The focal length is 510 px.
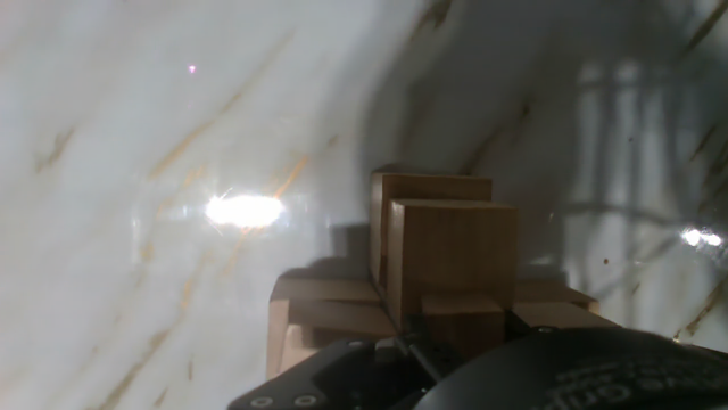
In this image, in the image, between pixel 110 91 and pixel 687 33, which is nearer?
pixel 110 91

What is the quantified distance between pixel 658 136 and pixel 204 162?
291 mm

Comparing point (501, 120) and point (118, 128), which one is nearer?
point (118, 128)

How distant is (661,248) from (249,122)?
28.1cm

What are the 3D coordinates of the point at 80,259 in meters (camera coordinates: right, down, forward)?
(-0.171, 0.030, 0.303)

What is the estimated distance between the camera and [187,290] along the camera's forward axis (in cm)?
31.2

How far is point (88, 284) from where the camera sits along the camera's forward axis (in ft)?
1.000

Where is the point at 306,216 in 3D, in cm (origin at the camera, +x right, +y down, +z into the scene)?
(-4.0, 0.6, 31.7)

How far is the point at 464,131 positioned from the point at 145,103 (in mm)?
193

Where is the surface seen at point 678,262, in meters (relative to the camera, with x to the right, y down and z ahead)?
(0.207, 0.037, 0.348)

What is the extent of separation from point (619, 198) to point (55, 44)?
1.172 ft

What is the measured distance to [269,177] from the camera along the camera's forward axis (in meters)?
0.313

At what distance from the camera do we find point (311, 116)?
31.3cm

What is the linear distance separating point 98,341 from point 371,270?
0.168m

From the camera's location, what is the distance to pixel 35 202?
298mm

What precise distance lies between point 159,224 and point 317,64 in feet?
0.442

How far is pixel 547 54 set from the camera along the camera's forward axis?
1.073 feet

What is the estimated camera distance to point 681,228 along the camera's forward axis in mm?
347

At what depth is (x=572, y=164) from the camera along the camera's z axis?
33.4cm

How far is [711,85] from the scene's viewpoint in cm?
34.2
